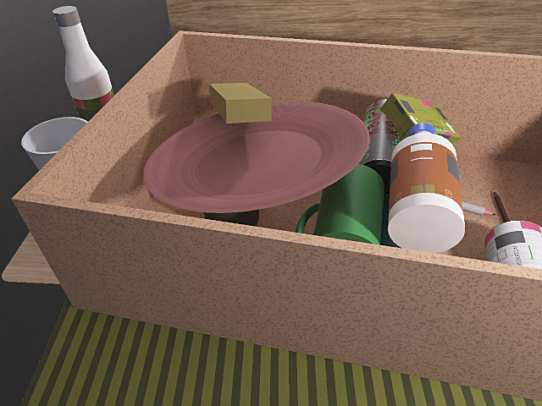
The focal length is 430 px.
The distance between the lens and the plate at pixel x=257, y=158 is 49.3 cm.
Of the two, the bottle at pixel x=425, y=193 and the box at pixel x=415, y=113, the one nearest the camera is the bottle.
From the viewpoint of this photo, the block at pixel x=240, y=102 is 48.4 cm away.
